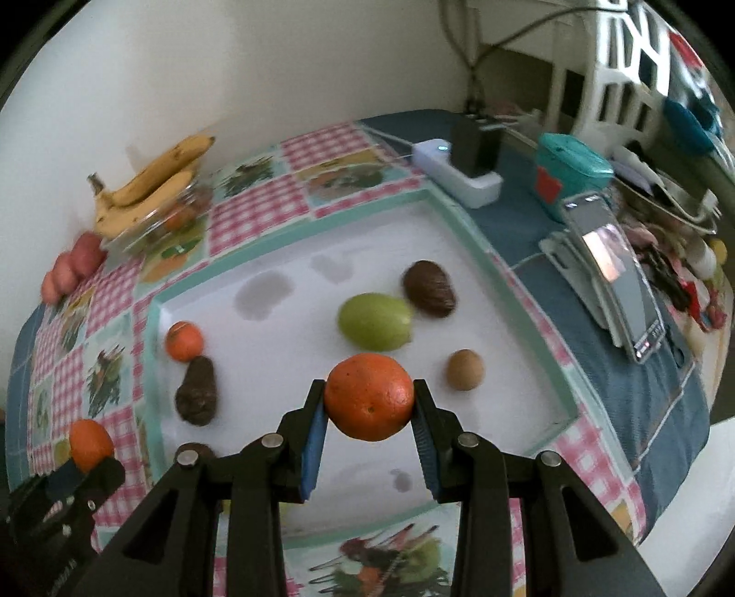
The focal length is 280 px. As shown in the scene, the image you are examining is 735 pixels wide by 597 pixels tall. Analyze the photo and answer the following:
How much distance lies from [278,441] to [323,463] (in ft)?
0.35

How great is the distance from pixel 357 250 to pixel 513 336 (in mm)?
150

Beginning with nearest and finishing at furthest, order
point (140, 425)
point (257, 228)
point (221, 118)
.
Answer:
1. point (140, 425)
2. point (257, 228)
3. point (221, 118)

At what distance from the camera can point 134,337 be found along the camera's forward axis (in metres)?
0.23

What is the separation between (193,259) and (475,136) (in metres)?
0.32

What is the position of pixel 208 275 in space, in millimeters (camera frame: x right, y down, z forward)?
(-147, -38, 232)

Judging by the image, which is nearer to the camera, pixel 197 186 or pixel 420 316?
pixel 420 316

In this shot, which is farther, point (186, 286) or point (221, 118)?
point (221, 118)

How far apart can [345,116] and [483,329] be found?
17.06 inches

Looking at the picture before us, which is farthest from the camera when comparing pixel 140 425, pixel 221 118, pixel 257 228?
pixel 221 118

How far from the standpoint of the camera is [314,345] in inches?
8.10

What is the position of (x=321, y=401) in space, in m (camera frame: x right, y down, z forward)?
(-0.017, 0.033, 0.103)

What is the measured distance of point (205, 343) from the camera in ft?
0.71

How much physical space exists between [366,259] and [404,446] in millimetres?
153

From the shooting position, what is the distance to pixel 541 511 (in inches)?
1.90

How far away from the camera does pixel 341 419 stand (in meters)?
0.10

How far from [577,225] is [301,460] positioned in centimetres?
25.8

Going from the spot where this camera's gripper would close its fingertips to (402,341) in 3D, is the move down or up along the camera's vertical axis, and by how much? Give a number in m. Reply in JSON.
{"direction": "up", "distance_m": 0.019}

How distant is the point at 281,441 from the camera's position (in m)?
0.07

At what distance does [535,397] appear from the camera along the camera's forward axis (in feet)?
0.55

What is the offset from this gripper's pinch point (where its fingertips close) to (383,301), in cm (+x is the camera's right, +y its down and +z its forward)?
(1.0, -4.6, 4.8)

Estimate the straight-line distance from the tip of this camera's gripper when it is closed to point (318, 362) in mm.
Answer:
78

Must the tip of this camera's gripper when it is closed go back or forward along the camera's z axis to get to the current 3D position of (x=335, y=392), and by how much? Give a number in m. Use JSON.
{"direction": "back", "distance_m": 0.027}

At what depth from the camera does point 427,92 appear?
40.5cm

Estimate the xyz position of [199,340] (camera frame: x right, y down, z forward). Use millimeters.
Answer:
(-137, 20, 203)

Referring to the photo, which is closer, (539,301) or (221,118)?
(539,301)

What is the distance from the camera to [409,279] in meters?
0.20
